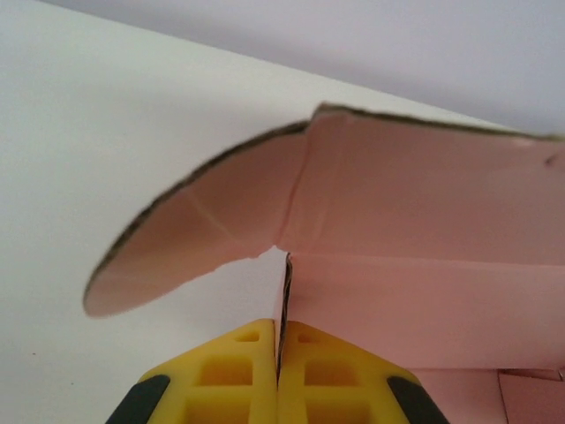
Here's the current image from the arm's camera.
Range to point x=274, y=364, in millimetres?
69 mm
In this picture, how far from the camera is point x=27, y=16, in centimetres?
28.8 cm
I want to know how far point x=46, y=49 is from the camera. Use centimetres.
27.7 cm
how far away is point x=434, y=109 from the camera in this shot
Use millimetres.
411 mm
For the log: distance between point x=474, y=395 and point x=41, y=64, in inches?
15.2 in
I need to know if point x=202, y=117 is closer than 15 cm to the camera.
nope
